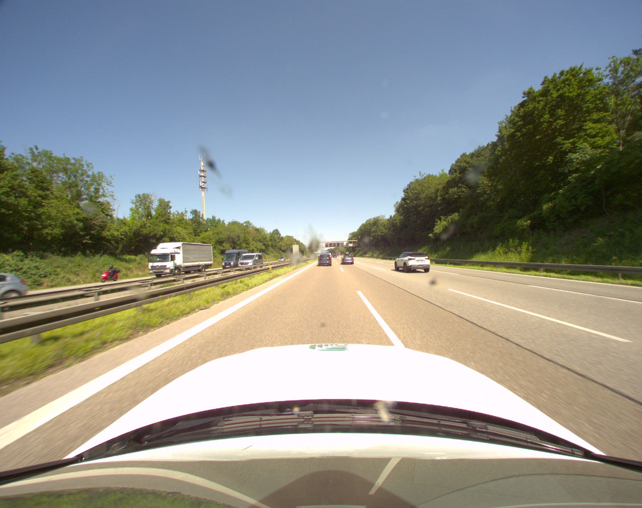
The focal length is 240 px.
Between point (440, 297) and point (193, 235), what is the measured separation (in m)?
65.0

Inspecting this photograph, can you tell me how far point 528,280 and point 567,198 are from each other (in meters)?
13.9

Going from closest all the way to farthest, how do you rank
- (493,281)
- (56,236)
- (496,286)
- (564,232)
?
(496,286), (493,281), (564,232), (56,236)

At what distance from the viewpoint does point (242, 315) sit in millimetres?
6161

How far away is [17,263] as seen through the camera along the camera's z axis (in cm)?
2133

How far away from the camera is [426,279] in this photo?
13.4m

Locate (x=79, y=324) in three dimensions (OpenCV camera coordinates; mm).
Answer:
(-4593, 1323, 4491)

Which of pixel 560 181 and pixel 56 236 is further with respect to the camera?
pixel 56 236

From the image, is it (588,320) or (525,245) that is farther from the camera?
(525,245)

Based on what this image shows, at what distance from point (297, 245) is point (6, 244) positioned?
107 ft

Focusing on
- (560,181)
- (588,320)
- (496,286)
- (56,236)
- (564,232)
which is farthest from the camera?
(56,236)

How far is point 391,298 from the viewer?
8181mm

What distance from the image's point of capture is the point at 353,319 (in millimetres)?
5613

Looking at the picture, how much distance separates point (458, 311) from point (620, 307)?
4.15m

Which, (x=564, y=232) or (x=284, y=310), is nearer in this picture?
(x=284, y=310)

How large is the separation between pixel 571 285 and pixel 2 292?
2360cm

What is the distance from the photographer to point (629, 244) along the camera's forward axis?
14173mm

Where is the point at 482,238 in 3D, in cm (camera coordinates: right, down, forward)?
(2004, -182, 3058)

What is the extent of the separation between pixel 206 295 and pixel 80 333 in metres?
3.83

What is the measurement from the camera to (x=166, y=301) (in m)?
6.74

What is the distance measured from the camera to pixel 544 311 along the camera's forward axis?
235 inches

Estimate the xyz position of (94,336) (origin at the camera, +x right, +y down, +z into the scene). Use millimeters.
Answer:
(-3875, 1392, 4025)

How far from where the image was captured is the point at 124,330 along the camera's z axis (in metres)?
4.54
